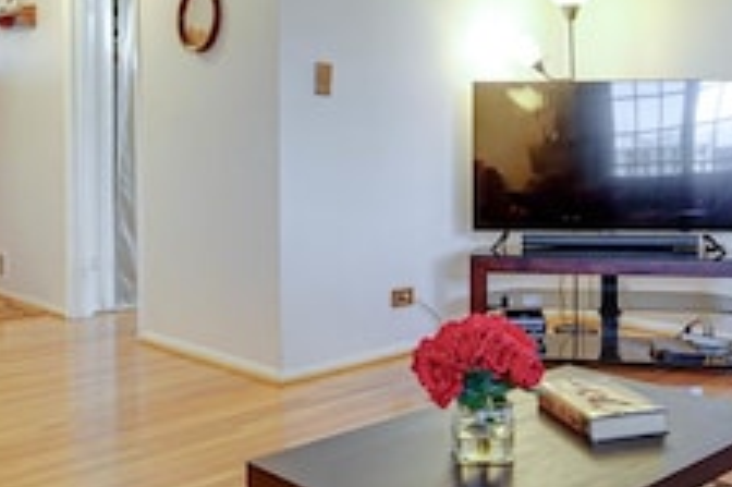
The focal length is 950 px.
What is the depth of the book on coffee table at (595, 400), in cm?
188.3
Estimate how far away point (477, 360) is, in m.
1.622
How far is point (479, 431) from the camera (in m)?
1.671
